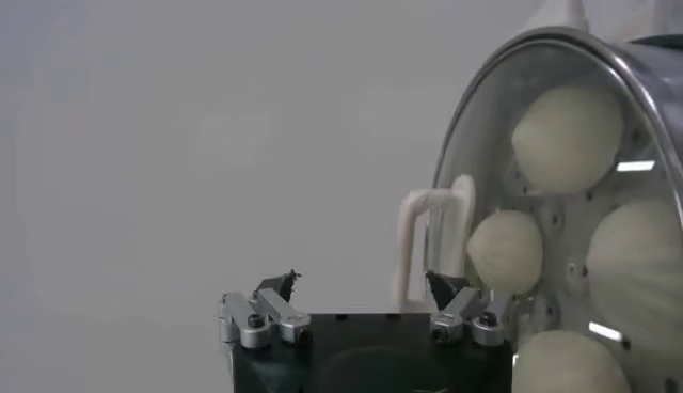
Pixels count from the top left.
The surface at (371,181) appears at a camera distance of 50 centimetres.
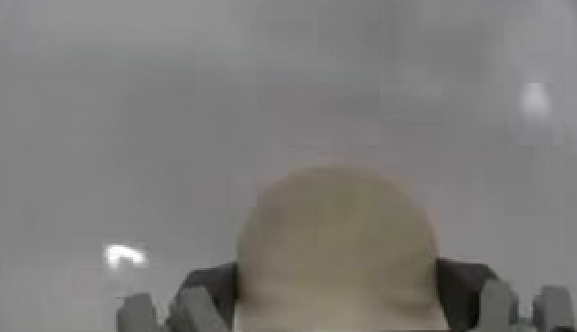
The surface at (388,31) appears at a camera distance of 30 centimetres.
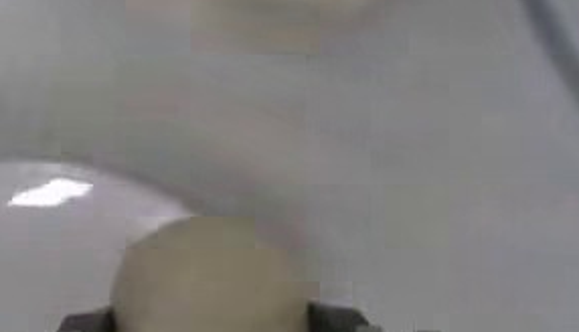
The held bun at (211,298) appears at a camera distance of 23 centimetres.
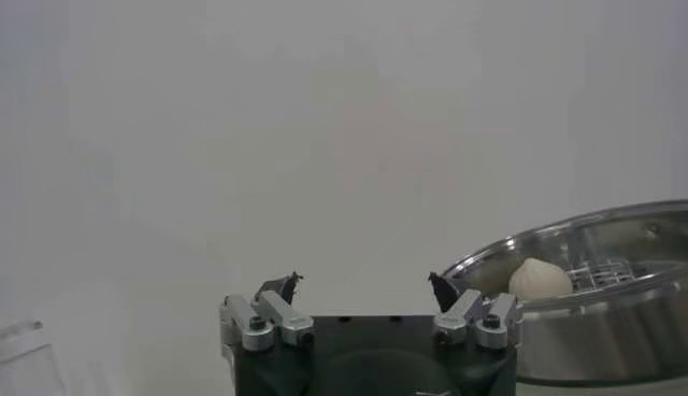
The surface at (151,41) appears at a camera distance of 55 centimetres.
